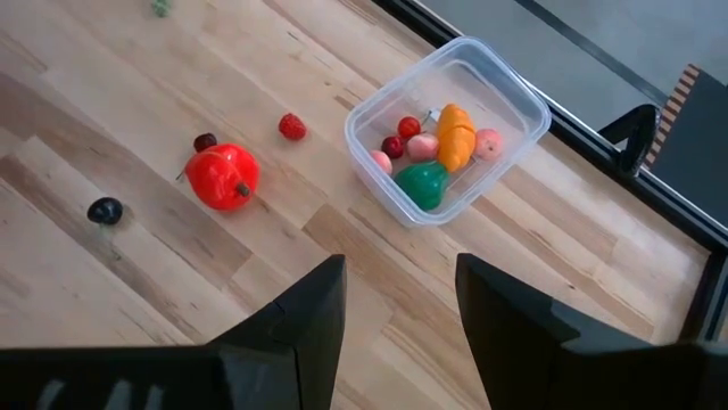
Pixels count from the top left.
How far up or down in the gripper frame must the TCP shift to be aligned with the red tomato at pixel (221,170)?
1.0 inches down
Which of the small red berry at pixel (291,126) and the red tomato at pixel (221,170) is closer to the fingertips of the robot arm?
The red tomato
